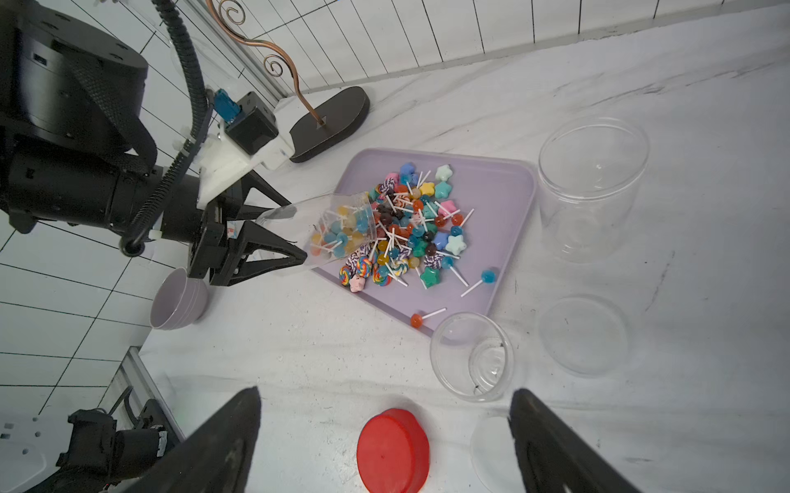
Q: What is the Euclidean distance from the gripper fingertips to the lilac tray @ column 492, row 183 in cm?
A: 31.7
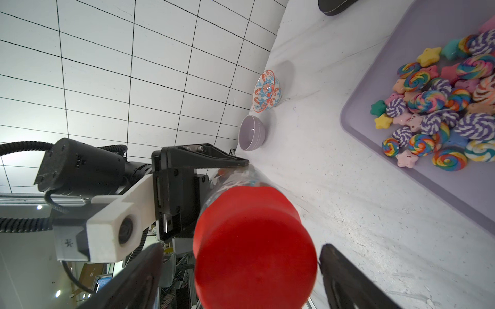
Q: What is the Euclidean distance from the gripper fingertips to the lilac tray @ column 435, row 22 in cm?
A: 38.0
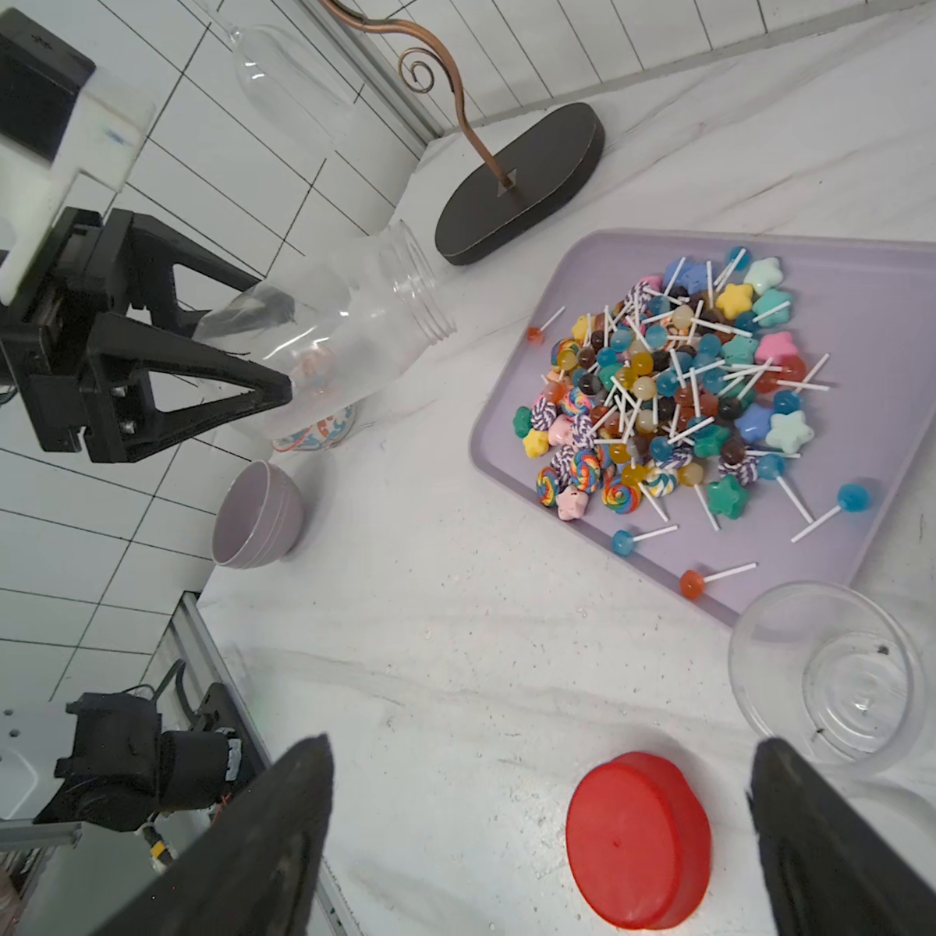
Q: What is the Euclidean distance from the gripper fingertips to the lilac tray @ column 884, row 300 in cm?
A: 31.7
